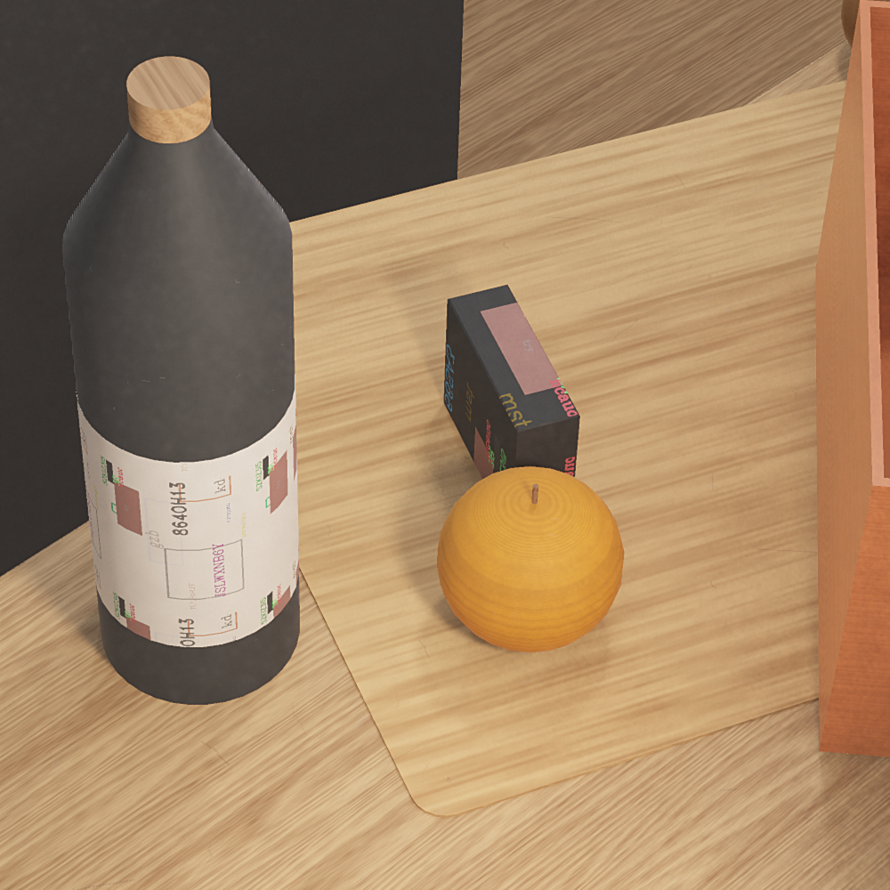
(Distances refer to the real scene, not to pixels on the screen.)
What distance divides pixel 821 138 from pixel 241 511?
48.1 cm

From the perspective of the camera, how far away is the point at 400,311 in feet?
4.59

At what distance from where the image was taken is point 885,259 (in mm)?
1413

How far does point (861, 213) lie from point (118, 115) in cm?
62.1

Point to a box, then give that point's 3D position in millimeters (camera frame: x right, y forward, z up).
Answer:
(505, 387), at (27, 1270, 26)

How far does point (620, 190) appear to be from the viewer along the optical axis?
146.5 cm

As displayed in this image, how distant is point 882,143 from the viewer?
1.36 m

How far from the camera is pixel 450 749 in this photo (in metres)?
1.22

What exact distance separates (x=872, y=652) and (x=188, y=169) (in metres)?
0.35

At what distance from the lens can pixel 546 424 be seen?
1.26 m

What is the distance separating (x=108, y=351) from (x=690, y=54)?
1565mm

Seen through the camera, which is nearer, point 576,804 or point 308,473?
point 576,804

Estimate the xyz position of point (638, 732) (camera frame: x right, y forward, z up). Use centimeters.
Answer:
(8.3, 122.9, -12.3)

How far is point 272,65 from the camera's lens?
1788 mm

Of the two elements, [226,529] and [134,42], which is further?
[134,42]

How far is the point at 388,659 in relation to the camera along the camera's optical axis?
125.3cm

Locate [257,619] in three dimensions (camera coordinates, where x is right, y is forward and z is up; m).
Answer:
(-0.079, 1.208, -0.074)

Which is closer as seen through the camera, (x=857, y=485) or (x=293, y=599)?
(x=857, y=485)
